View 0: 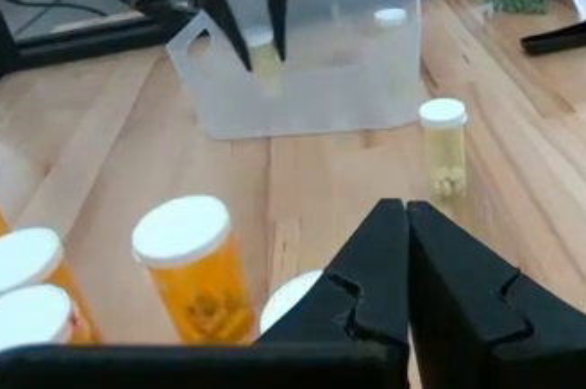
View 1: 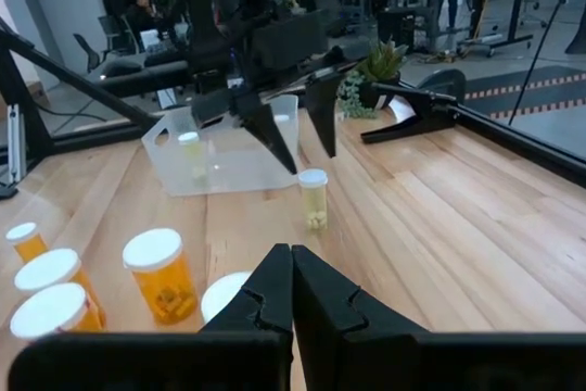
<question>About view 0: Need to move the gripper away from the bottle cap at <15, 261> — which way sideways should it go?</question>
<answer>Right.</answer>
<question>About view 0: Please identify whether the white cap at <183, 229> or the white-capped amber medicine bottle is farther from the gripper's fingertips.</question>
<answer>The white-capped amber medicine bottle.</answer>
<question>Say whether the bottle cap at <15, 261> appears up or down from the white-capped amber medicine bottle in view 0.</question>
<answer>Down.</answer>
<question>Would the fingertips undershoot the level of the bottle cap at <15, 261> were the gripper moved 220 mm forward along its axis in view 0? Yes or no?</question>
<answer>No.</answer>
